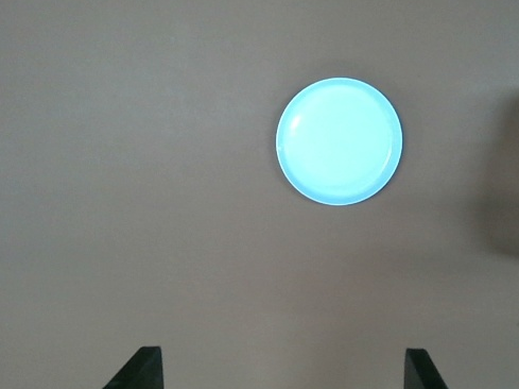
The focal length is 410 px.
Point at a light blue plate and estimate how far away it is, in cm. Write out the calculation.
Pixel: (340, 132)
Edge pixels: (339, 78), (339, 204)
Apparent span = 204 − 78 = 126 px
Real span ≈ 18.5 cm
Distance = focal length × real span ÷ apparent span = 410 × 18.5 ÷ 126 = 60.2 cm
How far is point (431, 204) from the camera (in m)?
0.635
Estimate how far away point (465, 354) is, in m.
0.676
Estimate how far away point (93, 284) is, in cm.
68.0
